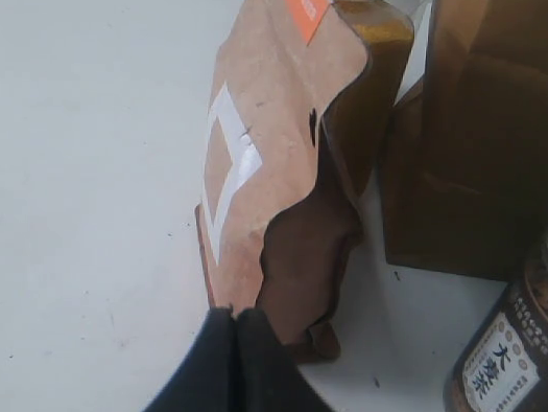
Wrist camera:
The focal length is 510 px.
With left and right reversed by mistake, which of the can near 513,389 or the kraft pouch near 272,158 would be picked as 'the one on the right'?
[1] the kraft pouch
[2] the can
1
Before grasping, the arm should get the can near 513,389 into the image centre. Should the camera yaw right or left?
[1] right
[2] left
1
